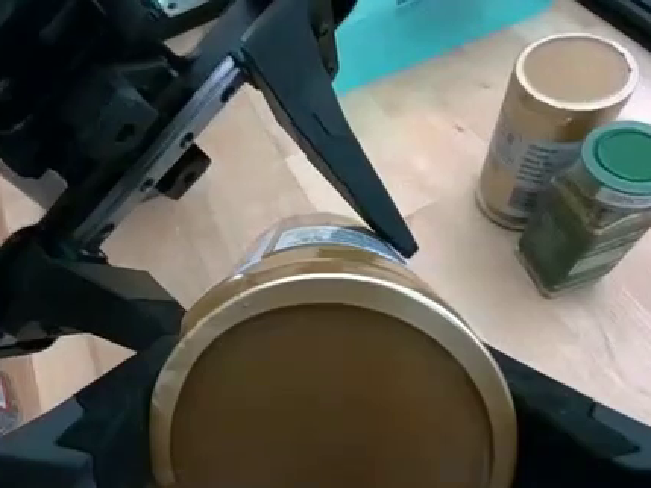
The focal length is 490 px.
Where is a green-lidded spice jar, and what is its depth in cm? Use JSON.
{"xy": [606, 199], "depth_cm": 23.0}
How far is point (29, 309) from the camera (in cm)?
14.4
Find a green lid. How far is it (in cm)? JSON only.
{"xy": [632, 155], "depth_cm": 22.8}
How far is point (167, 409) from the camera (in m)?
0.080
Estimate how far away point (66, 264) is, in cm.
14.6
